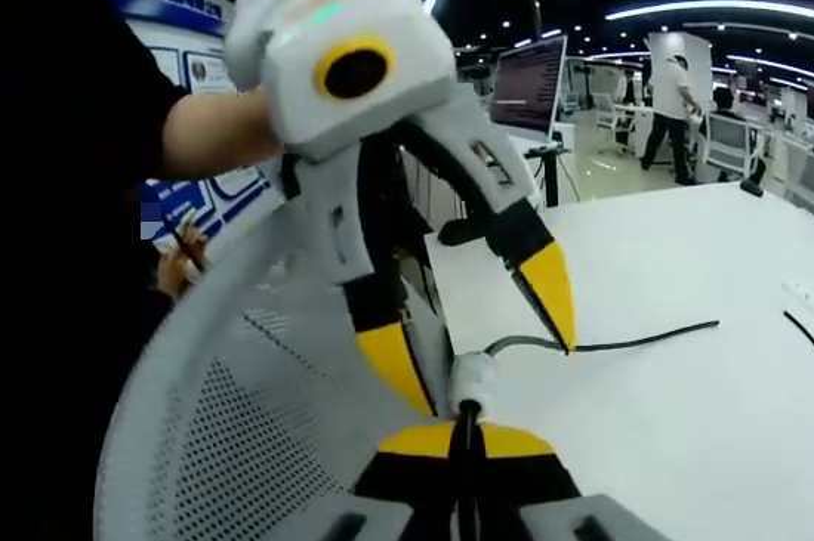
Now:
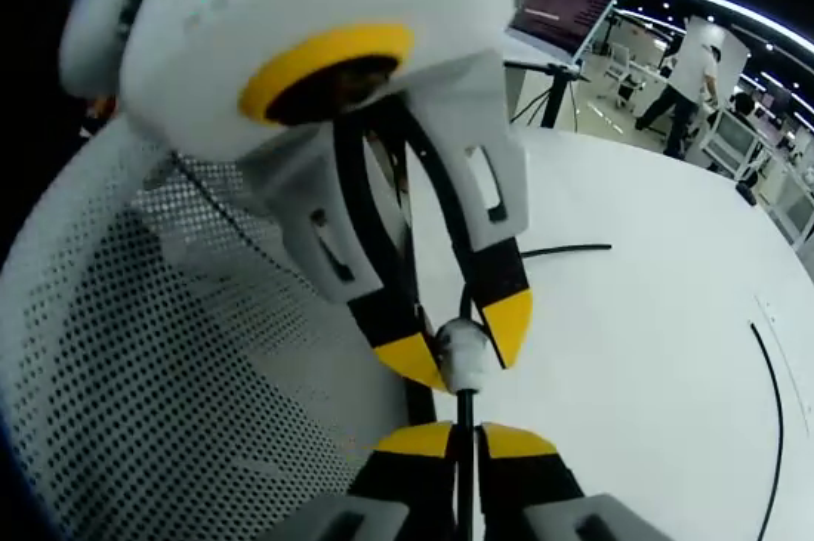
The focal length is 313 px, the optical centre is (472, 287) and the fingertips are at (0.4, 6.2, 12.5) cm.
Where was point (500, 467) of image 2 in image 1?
[496, 466]
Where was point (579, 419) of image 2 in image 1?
[617, 459]
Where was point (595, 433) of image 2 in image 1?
[635, 468]
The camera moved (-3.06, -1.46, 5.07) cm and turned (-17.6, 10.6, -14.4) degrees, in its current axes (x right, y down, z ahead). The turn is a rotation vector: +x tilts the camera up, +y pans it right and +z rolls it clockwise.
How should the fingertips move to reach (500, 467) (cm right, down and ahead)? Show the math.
Same point in image 1: (496, 466)
Lens distortion: too large to triangulate
Estimated depth: about 7.3 cm
Right of the camera: about 0.7 cm
Down from the camera: about 4.8 cm
Offset = (right, down, depth) - fingertips = (0.7, 4.8, 7.3) - (0.4, 6.2, 12.5) = (0.3, -1.4, -5.2) cm
If I closed now, would that point be between the fingertips? no
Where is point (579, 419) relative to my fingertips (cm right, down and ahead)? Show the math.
Same point in image 1: (617, 459)
Lens distortion: too large to triangulate
Estimated depth: about 22.8 cm
Right of the camera: about 8.7 cm
Down from the camera: about 10.7 cm
Offset = (right, down, depth) - fingertips = (8.7, 10.7, 22.8) - (0.4, 6.2, 12.5) = (8.3, 4.5, 10.3) cm
If I closed now, would that point be between the fingertips? no
